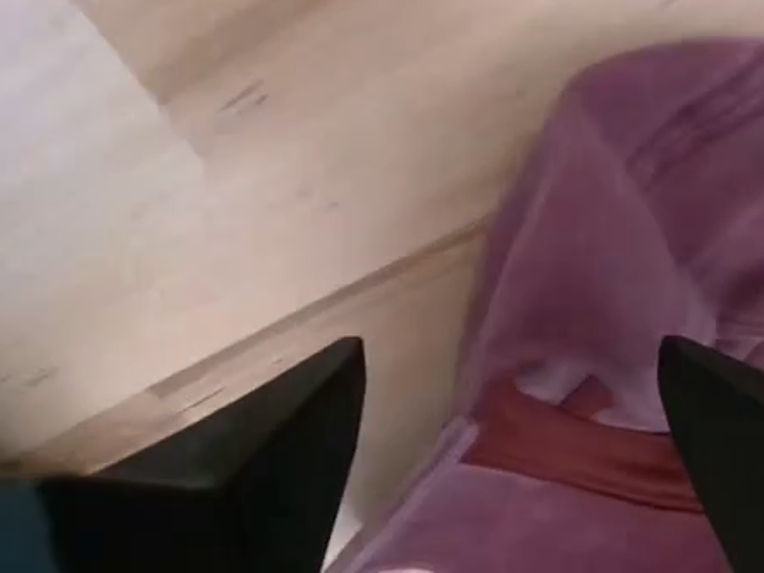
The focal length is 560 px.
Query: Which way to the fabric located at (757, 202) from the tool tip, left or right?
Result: Right
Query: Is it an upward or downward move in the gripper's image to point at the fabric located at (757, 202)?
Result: Up
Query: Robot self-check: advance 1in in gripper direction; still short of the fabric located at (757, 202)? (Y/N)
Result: Y
